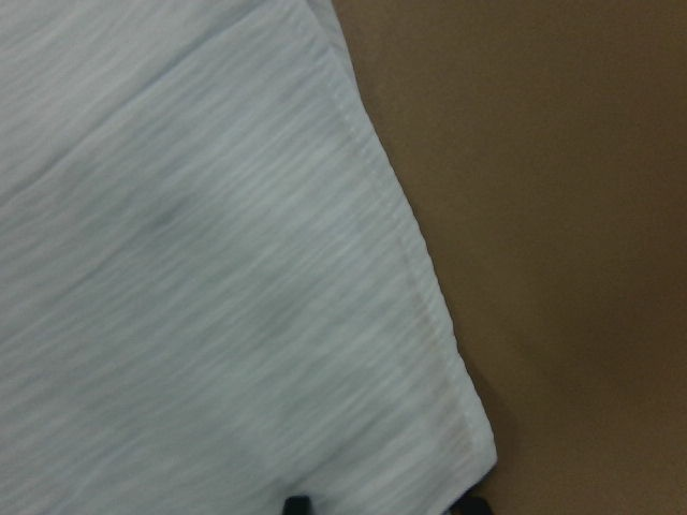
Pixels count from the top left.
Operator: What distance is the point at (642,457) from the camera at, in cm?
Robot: Approximately 14.9cm.
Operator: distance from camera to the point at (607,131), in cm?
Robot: Approximately 15.7cm.
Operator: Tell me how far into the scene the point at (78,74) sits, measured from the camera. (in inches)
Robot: Approximately 6.0in.
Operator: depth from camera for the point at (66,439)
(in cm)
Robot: Approximately 14.4cm.
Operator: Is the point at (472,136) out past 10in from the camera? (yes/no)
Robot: No.
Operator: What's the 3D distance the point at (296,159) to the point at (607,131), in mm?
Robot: Approximately 98mm.
